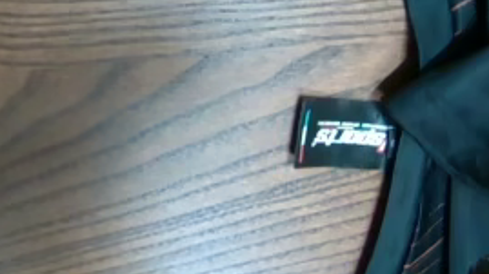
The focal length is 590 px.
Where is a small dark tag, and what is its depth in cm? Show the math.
Location: (344, 131)
Opposite edges: (297, 131), (393, 134)
Apparent span = sqrt((393 - 297)**2 + (134 - 131)**2) = 96 px
Physical span ~ 4.2 cm
Depth = focal length * physical span / apparent span = 590 * 4.2 / 96 = 25.8 cm
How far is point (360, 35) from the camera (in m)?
0.237
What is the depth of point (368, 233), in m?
0.261
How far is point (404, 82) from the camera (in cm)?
24.5
